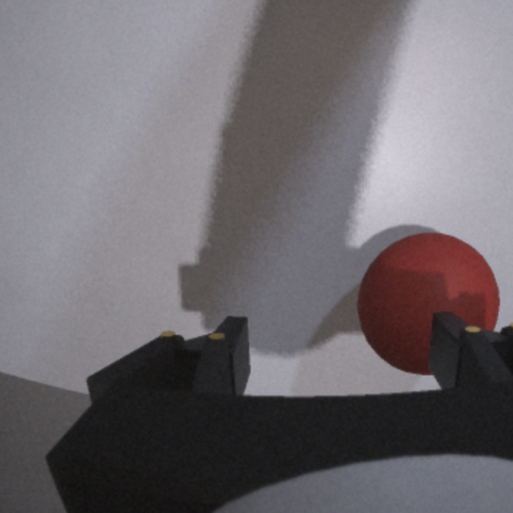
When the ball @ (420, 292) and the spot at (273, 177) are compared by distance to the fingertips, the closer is the ball @ (420, 292).
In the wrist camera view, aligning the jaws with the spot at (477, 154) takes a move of 78 mm to the right and 70 mm up.
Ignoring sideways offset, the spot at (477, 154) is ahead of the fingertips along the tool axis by 75 mm.
